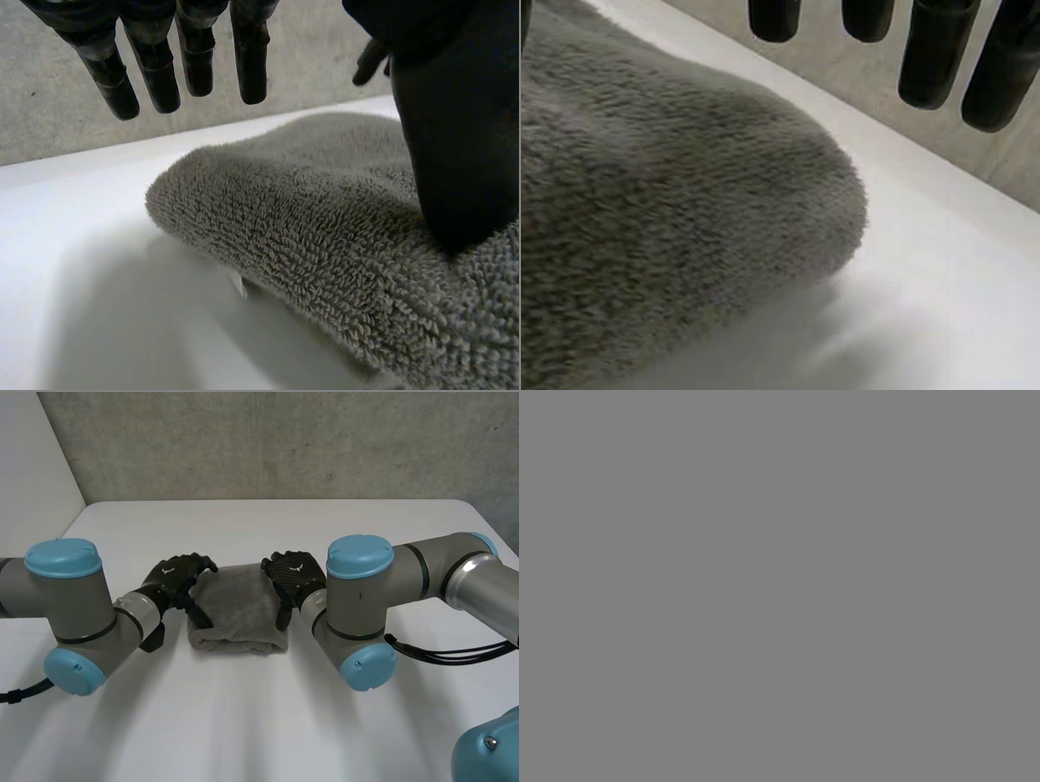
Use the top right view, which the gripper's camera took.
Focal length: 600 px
**Question:** The spot at pixel <938, 130> nearer to the lens than the spot at pixel <1028, 251>?
**Answer:** Nope.

**Question:** The spot at pixel <839, 95> vs the spot at pixel <939, 227>: is the first one nearer the camera?
**Answer:** Nope.

**Question:** What's the z-distance of the spot at pixel <788, 367> from the camera (inches)?
**Answer:** 8.6

**Question:** Check: the spot at pixel <1010, 284> nearer than 30 in to camera?
**Answer:** Yep.

**Question:** What's the z-distance of the spot at pixel <840, 297> from the camera (inches)?
**Answer:** 11.1

